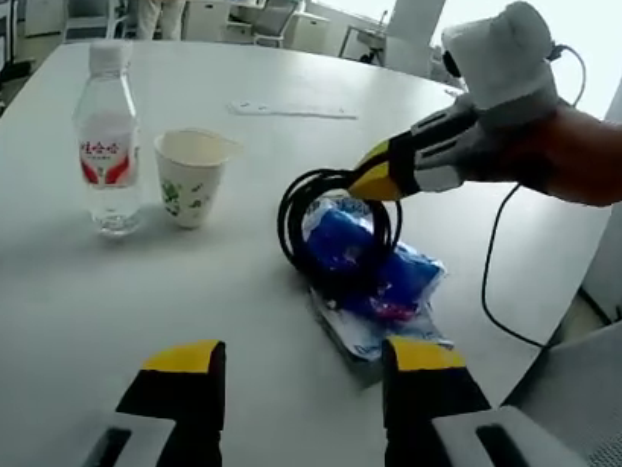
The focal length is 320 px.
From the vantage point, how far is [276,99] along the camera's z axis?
62.9cm

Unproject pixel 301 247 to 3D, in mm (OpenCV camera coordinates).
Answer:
(-8, 12, 284)

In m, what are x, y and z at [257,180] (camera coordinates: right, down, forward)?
(-0.067, -0.067, 0.397)

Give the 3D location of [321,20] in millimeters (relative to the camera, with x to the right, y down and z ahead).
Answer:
(130, -2349, 2988)

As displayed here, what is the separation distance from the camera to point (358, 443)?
19.7 centimetres

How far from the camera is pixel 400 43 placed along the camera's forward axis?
1496 mm

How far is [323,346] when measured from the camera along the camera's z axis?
0.832 feet

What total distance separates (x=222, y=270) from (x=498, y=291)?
337 millimetres

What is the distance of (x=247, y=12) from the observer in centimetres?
287.8

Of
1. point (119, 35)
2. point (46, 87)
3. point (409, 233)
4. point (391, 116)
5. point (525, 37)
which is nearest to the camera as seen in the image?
point (525, 37)

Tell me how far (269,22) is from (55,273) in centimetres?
278.6

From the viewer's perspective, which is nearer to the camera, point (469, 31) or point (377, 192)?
point (469, 31)

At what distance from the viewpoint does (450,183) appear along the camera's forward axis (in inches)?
8.24

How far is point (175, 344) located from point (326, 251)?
160 millimetres

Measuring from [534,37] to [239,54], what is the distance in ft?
3.121

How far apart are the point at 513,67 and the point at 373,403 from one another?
0.255m

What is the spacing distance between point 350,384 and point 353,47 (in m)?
3.521

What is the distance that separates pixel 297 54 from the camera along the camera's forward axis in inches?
42.42

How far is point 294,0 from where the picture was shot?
235.4cm

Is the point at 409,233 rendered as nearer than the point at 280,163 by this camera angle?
Yes

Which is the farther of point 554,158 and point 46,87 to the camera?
point 46,87

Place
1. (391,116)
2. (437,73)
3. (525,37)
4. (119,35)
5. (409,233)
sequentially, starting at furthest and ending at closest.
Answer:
(437,73), (119,35), (391,116), (409,233), (525,37)

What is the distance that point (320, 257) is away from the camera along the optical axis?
0.300 meters
